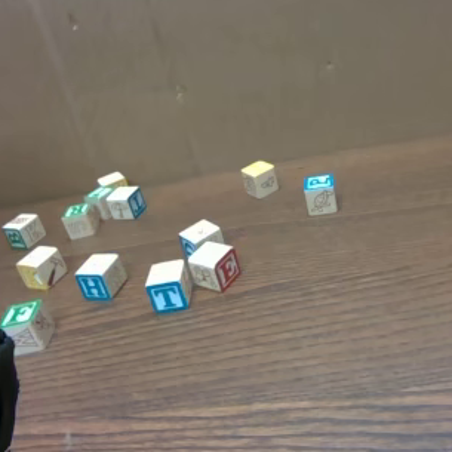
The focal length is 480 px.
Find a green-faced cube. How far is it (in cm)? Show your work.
Position in the image: (25, 323)
Endpoints: (15, 305), (41, 350)
Span in pixels = sqrt((41 - 15)^2 + (350 - 305)^2) = 52 px
Real span: about 4.4 cm
Depth = focal length * real span / span in pixels = 480 * 4.4 / 52 = 40.6 cm
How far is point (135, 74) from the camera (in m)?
0.60
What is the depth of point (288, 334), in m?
0.35
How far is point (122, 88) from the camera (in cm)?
61.3
